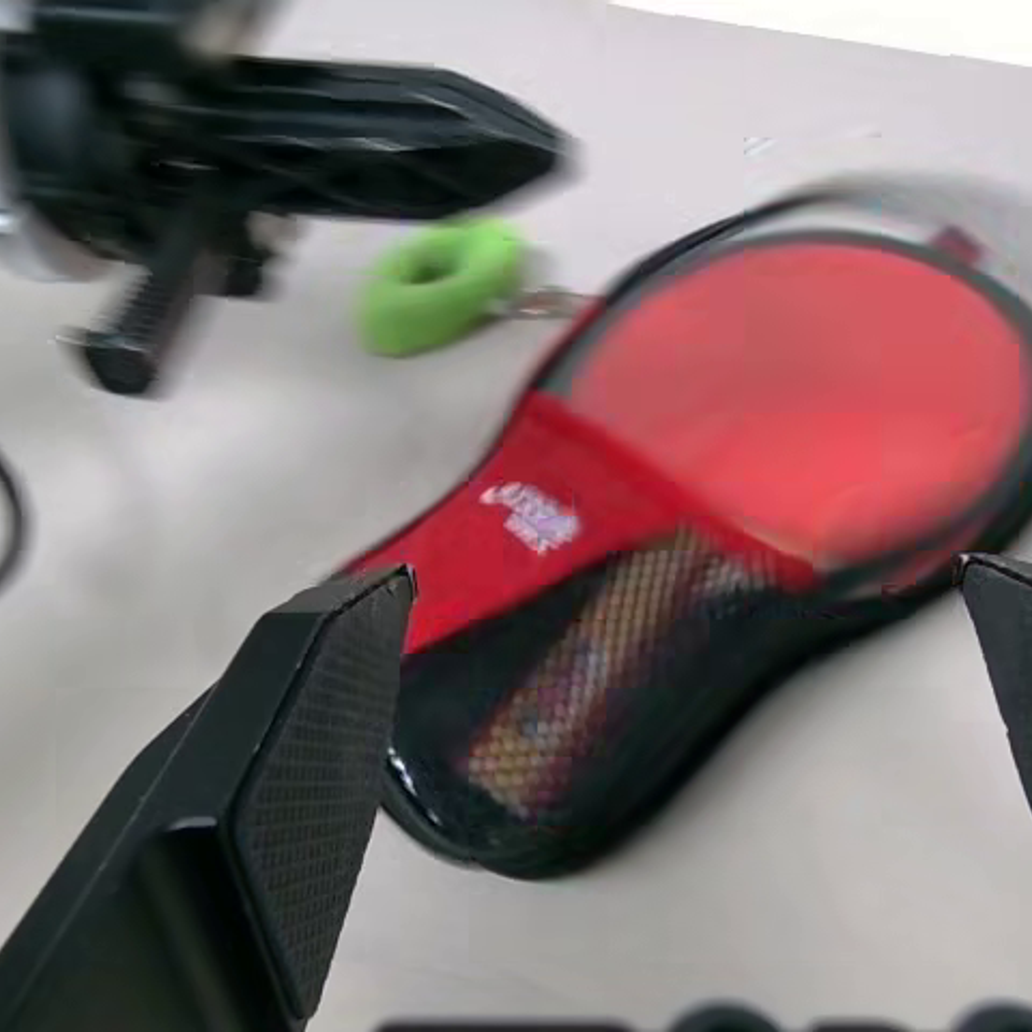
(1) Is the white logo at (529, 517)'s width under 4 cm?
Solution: Yes
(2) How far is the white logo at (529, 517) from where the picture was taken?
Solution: Looks like 9.3 in.
